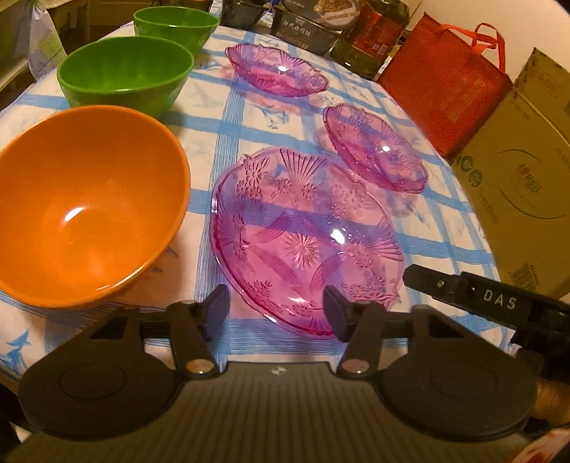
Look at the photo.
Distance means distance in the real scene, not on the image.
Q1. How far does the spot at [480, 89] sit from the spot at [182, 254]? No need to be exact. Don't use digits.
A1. twenty-six inches

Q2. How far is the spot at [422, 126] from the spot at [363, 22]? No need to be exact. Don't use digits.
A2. thirteen inches

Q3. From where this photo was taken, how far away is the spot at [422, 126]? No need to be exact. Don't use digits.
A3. twenty-three inches

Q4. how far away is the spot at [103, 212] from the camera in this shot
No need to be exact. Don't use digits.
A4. seven inches

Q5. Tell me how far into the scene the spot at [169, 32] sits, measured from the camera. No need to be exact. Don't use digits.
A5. eleven inches

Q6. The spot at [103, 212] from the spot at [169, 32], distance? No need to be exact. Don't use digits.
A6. eleven inches

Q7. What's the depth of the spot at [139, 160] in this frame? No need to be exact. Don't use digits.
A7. seven inches

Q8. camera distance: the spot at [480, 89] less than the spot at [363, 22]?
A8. yes

